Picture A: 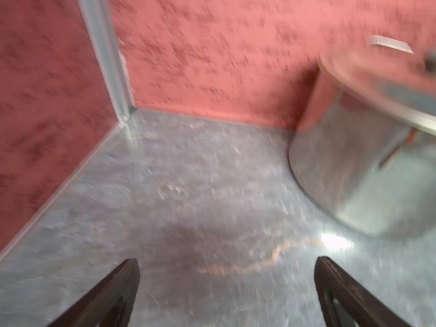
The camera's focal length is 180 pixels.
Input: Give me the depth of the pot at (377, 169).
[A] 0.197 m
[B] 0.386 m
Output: A
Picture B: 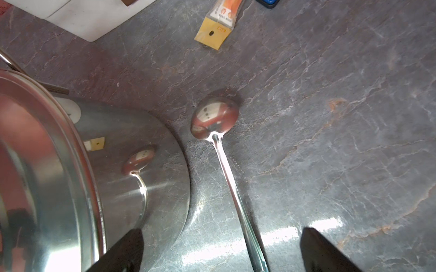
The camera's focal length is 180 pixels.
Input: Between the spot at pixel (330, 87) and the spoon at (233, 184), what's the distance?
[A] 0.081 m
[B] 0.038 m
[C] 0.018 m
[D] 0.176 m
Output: D
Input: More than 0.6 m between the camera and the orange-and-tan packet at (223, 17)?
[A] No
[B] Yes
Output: A
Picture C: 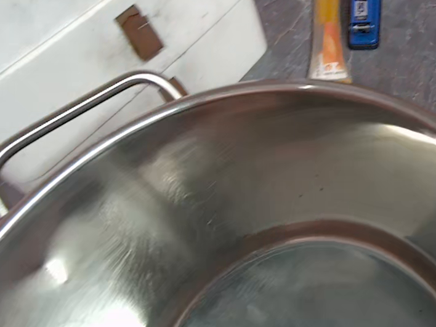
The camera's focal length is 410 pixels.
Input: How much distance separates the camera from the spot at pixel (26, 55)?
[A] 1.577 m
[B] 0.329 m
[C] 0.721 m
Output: B
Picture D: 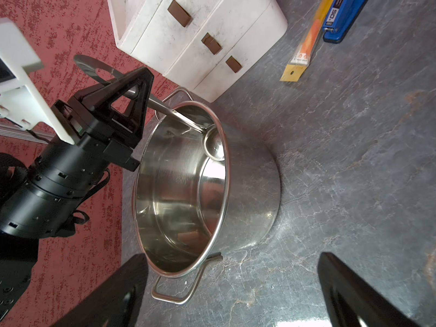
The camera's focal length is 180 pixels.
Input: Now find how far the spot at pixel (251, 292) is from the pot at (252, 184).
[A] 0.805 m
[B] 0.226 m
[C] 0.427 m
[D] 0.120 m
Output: B
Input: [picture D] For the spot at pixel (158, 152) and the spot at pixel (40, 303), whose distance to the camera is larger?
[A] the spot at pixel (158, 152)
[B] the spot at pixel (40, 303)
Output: B
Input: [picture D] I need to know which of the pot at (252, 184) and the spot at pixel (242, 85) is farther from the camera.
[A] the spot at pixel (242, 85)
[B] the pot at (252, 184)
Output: A
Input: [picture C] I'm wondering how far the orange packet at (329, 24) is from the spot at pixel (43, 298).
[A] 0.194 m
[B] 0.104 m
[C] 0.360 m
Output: C
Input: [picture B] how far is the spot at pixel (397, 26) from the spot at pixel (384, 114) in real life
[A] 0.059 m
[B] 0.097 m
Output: B
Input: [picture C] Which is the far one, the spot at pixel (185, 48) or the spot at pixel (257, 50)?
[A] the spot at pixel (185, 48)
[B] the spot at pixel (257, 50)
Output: B
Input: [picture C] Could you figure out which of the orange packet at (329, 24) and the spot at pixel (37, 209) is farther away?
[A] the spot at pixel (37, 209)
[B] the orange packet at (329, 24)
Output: B
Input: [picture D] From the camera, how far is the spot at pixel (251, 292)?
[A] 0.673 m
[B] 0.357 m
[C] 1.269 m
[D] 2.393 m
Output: B
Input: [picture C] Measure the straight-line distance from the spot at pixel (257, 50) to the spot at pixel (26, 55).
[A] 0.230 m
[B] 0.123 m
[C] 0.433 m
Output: A
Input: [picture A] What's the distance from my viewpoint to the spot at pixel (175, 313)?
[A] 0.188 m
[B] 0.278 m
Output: A
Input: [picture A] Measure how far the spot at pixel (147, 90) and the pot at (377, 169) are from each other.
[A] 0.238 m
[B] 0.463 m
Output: B
